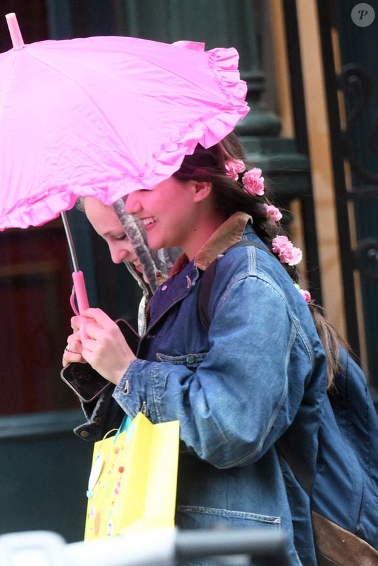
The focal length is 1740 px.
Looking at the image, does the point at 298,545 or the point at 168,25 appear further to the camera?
the point at 168,25

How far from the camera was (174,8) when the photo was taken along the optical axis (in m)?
8.07

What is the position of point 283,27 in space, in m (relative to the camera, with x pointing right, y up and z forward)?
(0.47, 1.28, 8.69)

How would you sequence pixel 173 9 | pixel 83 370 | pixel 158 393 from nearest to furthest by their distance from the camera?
pixel 158 393 → pixel 83 370 → pixel 173 9

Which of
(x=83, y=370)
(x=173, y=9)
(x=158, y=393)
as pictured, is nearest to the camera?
(x=158, y=393)

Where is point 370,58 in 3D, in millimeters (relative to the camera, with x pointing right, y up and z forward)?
(909, 1123, 8734)

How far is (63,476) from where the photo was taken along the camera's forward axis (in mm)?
8453

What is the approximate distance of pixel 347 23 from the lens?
8.76m

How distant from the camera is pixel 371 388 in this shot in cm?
898

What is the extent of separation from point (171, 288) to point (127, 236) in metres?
0.61

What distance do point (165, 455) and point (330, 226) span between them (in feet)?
18.0

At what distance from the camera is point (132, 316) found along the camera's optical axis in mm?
8320

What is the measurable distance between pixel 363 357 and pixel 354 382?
171 inches

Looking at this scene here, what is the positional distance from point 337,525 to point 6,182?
3.87 ft

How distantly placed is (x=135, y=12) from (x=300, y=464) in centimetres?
421

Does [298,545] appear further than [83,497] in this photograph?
No

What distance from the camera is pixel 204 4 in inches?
320

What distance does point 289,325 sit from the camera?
398 cm

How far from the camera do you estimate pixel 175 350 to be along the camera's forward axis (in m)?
4.28

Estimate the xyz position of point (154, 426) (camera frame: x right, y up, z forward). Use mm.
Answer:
(-76, -322, 3895)

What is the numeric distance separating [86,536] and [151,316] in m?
0.74

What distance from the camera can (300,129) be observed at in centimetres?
866

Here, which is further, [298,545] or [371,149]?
[371,149]
